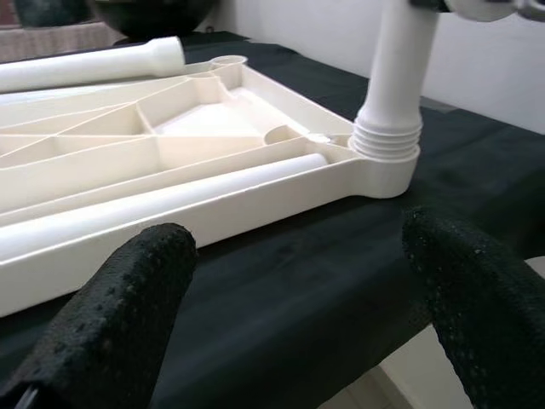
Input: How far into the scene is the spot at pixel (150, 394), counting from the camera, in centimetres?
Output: 7.3 centimetres.
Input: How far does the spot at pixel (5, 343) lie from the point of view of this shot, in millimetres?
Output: 165 millimetres.
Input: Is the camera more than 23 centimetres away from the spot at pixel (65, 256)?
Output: No.
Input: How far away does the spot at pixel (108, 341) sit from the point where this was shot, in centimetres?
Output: 5.8 centimetres.
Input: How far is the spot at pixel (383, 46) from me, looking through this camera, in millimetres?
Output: 227 millimetres.
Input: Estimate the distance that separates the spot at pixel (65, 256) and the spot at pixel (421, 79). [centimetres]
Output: 24.0 centimetres.
